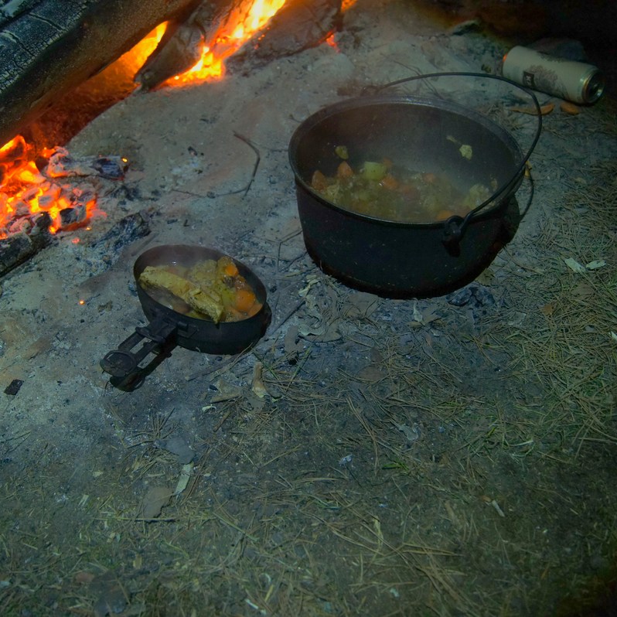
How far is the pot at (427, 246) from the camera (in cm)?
93.9
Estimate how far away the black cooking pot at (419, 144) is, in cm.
93.9
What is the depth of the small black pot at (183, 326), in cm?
82.5
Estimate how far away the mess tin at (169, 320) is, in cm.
82.5
